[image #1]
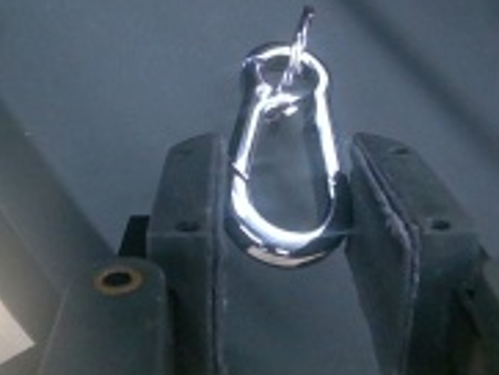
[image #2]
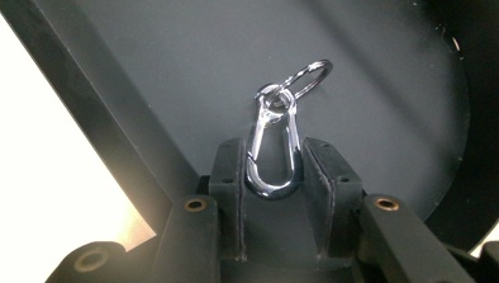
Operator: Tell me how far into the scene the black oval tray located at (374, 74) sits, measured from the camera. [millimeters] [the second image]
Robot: 127 millimeters
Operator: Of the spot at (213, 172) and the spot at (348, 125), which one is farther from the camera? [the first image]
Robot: the spot at (348, 125)
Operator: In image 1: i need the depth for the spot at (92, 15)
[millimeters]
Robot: 159 millimeters
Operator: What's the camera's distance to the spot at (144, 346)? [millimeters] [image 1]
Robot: 61 millimeters
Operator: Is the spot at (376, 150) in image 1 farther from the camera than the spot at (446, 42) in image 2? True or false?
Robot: false
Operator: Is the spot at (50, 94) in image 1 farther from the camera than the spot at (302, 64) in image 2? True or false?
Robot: true
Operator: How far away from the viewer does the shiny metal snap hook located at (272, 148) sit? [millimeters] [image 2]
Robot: 109 millimeters
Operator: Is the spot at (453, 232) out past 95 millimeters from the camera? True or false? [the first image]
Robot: false
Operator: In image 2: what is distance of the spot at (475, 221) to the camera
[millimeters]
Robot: 102 millimeters
